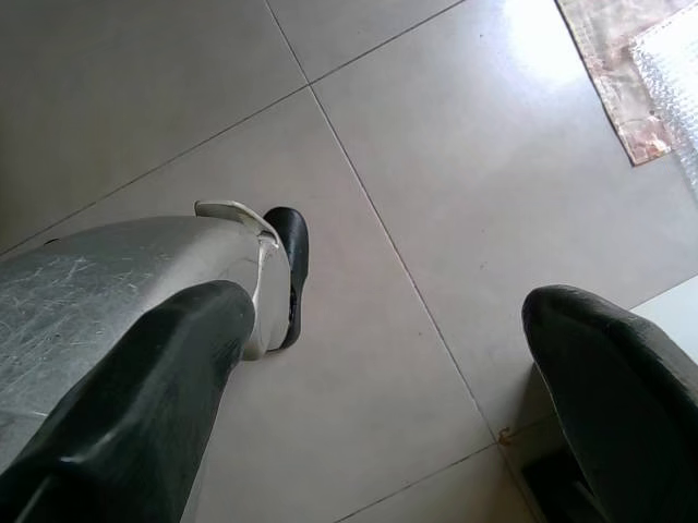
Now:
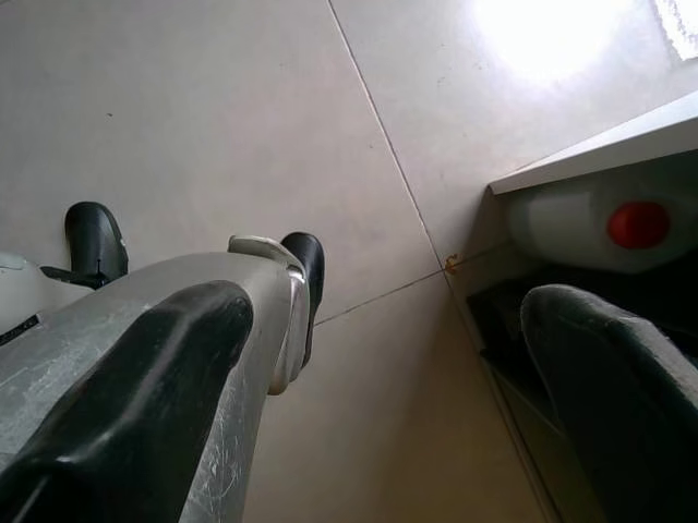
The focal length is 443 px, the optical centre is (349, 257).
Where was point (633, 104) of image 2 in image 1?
[673, 271]
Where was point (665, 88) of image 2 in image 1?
out of view
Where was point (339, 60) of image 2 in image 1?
[384, 255]
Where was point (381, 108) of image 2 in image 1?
[427, 297]
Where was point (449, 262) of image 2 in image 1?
[502, 434]
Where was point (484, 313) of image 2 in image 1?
[542, 491]
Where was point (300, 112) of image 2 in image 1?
[349, 308]
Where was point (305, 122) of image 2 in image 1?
[355, 316]
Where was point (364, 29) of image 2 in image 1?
[406, 224]
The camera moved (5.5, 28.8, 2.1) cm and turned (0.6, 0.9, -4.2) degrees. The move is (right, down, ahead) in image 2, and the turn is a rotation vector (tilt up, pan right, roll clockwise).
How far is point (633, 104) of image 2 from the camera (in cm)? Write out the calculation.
Match in image 1: (673, 271)
Lens distortion: small
Corrected for the turn = (673, 271) rotated by (-0.6, -0.9, 4.2) degrees = (661, 299)
Disparity in y = 299 - 104 = 195 px
Pixels from centre = 299 - 257 = 42 px
Depth = (focal length * move down - pixels from centre * move ahead) / disparity = (443 * 28.8 - 42 * 2.1) / 195 = (12758.4 - 88.2) / 195 = 12670.2 / 195 = 65.0 cm
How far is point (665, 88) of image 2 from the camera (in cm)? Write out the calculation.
Match in image 1: out of view, so can't triangulate
Estimated depth ≈ 64.2 cm
